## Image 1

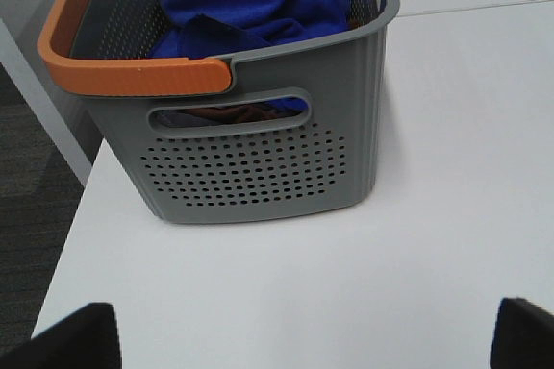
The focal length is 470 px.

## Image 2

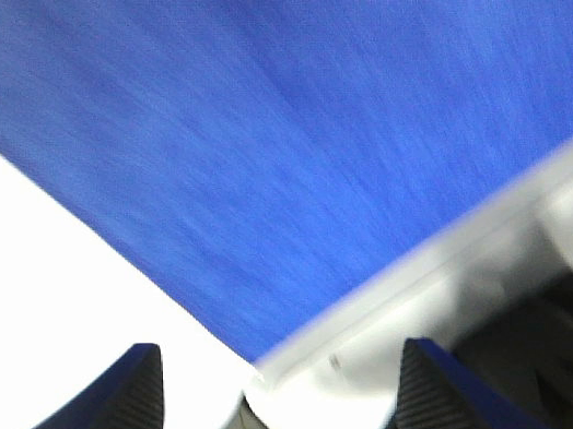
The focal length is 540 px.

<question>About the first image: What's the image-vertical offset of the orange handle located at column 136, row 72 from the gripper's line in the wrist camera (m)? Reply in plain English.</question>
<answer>For the arm to point straight at the orange handle located at column 136, row 72, its up/down shift in the gripper's own frame is 0.045m up.</answer>
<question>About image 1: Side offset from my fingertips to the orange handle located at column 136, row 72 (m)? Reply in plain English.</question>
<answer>The lateral move that lines the hand up with the orange handle located at column 136, row 72 is 0.108m to the left.</answer>
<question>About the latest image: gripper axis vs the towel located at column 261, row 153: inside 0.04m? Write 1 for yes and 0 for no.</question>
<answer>1</answer>
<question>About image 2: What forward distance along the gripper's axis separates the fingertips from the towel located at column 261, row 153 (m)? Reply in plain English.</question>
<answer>Along the gripper's pointing direction, the towel located at column 261, row 153 lies ahead of the fingertips by 0.115m.</answer>
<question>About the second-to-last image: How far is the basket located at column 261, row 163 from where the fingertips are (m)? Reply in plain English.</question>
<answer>From the fingertips, the distance to the basket located at column 261, row 163 comes to 0.283m.</answer>
